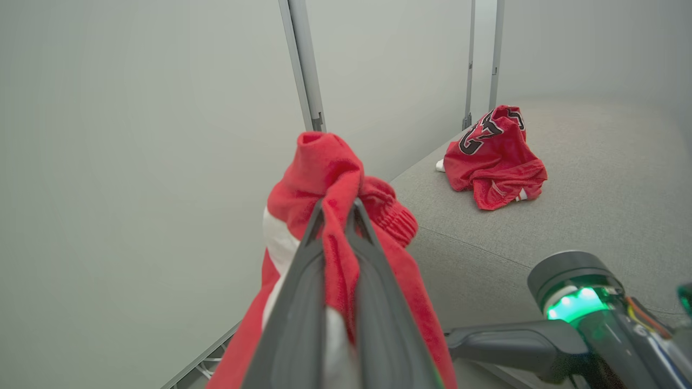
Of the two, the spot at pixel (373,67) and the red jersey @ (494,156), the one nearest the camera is the red jersey @ (494,156).
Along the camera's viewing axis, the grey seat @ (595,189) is seventeen inches out.
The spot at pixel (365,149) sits thirty-six inches from the camera.
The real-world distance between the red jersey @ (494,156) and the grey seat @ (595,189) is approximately seven inches.
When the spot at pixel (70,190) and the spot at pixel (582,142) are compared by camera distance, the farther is the spot at pixel (582,142).
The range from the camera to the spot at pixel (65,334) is sixteen inches.
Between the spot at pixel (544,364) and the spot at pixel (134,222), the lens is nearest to the spot at pixel (544,364).
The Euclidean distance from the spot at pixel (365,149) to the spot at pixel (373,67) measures ten inches.
